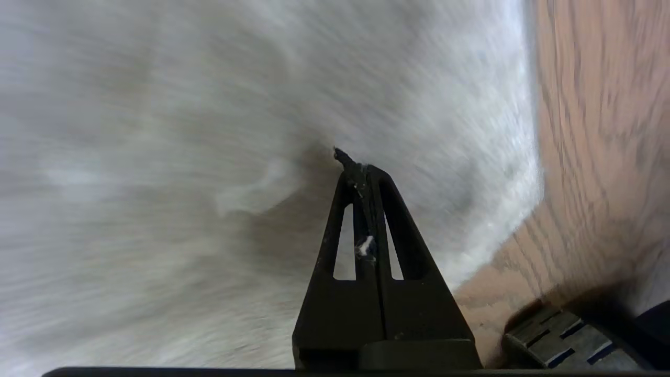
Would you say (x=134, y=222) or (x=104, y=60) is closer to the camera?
(x=104, y=60)

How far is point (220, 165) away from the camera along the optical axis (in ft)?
0.416

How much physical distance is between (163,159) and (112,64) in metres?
0.033

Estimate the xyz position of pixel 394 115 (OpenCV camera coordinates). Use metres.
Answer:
(0.025, -0.033, 0.146)

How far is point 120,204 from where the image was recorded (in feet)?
0.380

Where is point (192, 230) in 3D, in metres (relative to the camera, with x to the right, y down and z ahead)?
(-0.057, 0.015, 0.135)

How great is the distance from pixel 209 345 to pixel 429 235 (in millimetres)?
134

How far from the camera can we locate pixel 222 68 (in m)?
0.110

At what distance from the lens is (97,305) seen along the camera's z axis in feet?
0.427

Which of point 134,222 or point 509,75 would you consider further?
point 509,75

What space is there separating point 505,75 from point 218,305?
0.566 ft

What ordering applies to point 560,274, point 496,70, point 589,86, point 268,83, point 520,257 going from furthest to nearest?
point 560,274
point 520,257
point 589,86
point 496,70
point 268,83

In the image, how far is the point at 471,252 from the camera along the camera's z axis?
23.4 centimetres

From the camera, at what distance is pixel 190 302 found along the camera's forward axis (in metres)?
0.152

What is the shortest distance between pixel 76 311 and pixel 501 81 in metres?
0.204

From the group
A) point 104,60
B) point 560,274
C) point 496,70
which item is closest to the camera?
point 104,60

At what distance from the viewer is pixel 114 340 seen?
0.466 ft

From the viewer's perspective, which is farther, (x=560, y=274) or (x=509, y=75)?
(x=560, y=274)

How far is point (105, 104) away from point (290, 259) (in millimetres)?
99

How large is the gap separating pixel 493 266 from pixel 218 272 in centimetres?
20.5

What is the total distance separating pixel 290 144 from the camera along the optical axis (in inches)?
5.29

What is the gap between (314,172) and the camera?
14.5 centimetres

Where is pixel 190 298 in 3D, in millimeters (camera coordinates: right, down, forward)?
(-65, 47, 151)
